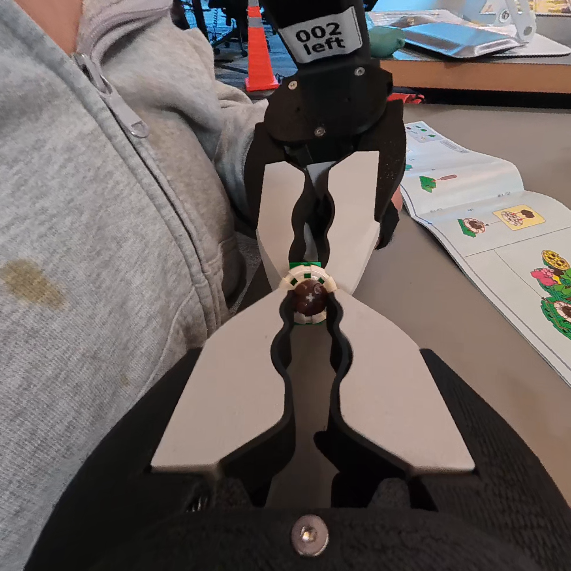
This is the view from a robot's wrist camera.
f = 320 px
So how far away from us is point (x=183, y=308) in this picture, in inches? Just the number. 5.9
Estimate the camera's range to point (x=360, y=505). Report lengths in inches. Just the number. 5.3
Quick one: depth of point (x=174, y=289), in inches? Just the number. 5.7
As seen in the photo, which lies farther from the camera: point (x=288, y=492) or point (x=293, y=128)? point (x=293, y=128)
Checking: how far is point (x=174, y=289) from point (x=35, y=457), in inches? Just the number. 2.9
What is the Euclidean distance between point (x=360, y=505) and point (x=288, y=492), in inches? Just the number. 1.3
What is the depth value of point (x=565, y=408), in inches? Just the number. 6.1
